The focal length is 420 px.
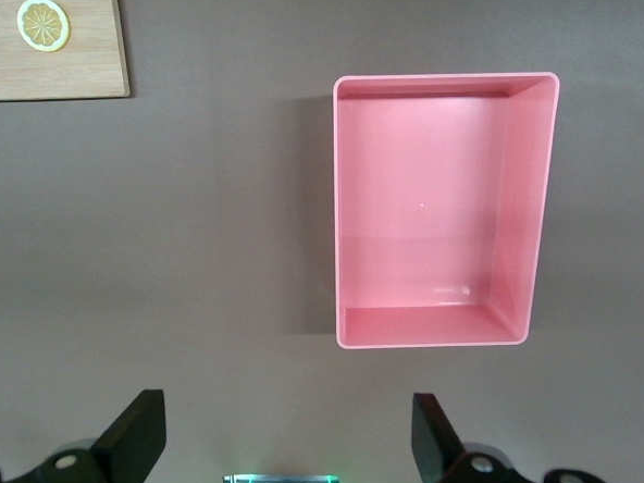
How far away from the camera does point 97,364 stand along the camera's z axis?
2.117 feet

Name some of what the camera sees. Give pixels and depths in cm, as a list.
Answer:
- bin [525, 202]: 51.2 cm

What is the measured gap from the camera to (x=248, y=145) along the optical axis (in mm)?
557

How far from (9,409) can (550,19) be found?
96.8cm

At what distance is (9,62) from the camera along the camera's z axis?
520 millimetres

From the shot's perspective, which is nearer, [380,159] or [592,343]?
[380,159]

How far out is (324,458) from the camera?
69.5 cm

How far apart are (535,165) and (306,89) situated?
0.29 meters

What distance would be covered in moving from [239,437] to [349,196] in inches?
17.12

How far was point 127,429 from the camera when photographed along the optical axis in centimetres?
12.0

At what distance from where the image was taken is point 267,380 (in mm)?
654

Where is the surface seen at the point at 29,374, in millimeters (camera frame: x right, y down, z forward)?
(-458, 209, 650)

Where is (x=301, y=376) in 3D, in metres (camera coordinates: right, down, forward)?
(-0.031, 0.211, 0.652)

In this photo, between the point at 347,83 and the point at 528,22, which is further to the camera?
the point at 528,22

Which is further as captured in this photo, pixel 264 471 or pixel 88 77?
pixel 264 471

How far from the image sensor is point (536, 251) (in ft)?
1.62

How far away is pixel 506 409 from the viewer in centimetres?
67.1

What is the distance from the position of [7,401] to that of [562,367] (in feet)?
2.90
